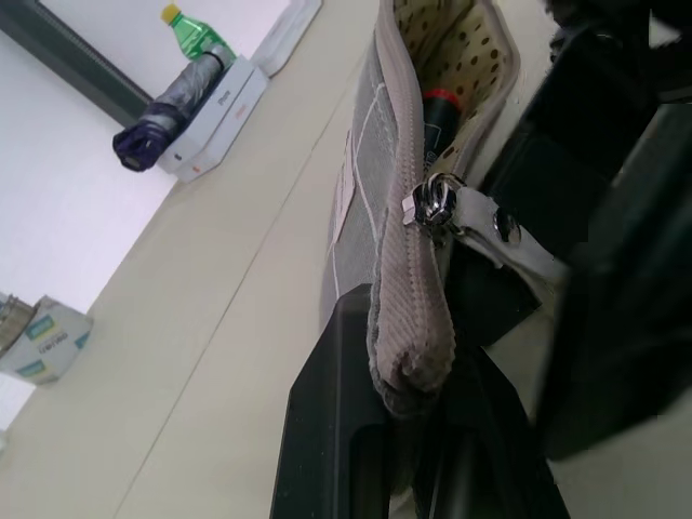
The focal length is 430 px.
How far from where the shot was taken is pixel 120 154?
0.52 m

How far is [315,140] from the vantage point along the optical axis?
367 mm

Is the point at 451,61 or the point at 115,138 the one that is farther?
the point at 115,138

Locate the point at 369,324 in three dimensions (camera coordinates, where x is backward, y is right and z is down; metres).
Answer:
(-0.066, 0.004, 0.010)

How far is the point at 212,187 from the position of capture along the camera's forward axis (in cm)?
50.4

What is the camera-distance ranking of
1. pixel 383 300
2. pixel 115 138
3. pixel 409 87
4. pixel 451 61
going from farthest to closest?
1. pixel 115 138
2. pixel 451 61
3. pixel 409 87
4. pixel 383 300

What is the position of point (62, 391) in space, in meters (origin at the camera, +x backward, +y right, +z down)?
(-0.448, -0.300, 0.137)

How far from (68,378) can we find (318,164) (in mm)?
363

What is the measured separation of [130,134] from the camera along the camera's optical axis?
0.52m

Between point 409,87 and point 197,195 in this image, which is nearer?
point 409,87

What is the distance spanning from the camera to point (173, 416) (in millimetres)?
263

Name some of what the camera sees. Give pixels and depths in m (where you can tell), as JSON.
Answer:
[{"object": "red marker", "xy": [438, 107]}, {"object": "zipper slider", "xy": [434, 204], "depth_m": 0.069}]

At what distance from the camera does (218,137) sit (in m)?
0.55

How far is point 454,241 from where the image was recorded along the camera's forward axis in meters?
0.07

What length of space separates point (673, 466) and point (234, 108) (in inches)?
23.01

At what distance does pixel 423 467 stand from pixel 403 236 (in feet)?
0.12

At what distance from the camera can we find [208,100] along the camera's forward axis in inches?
21.86

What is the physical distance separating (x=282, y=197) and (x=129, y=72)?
2.546 ft
